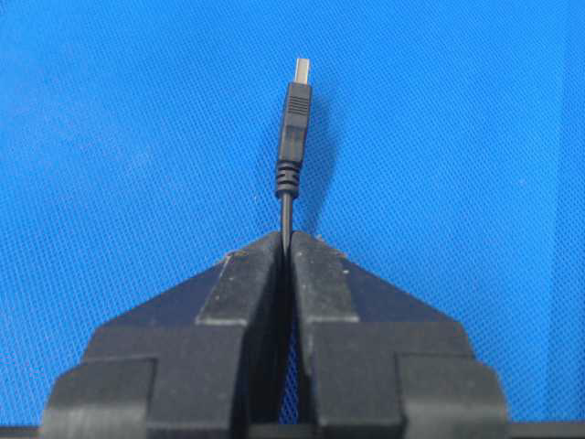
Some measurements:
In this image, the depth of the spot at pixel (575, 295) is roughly 0.146 meters.
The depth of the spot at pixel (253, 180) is 0.163 meters.
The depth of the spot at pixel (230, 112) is 0.173 meters.
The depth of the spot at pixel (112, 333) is 0.076 meters.
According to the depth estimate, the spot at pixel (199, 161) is 0.165 meters from the camera.
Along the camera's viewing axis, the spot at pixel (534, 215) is 0.156 meters out.
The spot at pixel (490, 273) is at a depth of 0.149 meters.
